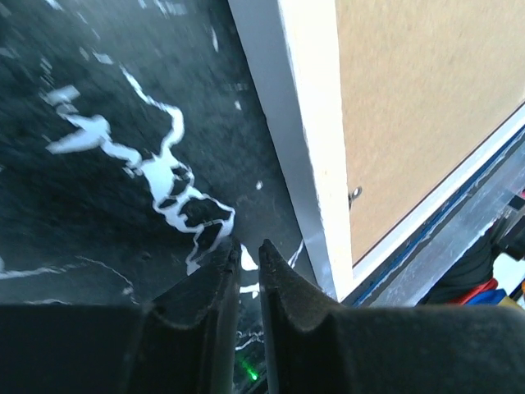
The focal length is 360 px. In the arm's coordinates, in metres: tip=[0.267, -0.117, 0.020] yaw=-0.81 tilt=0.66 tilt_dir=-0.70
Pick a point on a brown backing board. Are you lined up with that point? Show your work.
Brown backing board: pixel (446, 59)
Where the gripper would land if lowered straight down: (241, 236)
Offset right in the image ~ 0.104 m
Offset up in the image ~ 0.053 m
Image right, in the arm's axes = (cos(yaw), sin(yaw)) = (cos(-0.81), sin(-0.81)) = (0.689, -0.724)
Image up, in the arm's axes = (-sin(yaw), cos(yaw)) = (0.724, 0.689)
Move = offset right * image right + offset up * image up = 0.104 * (0.689, -0.724) + 0.053 * (0.724, 0.689) = (0.110, -0.039) m
Goal = tip + move = (0.267, -0.117) + (0.110, -0.039) = (0.377, -0.156) m
Length of the move = sqrt(0.110**2 + (-0.039)**2) = 0.117 m
Lined up (within 0.02 m)? 0.117 >= 0.02, so no
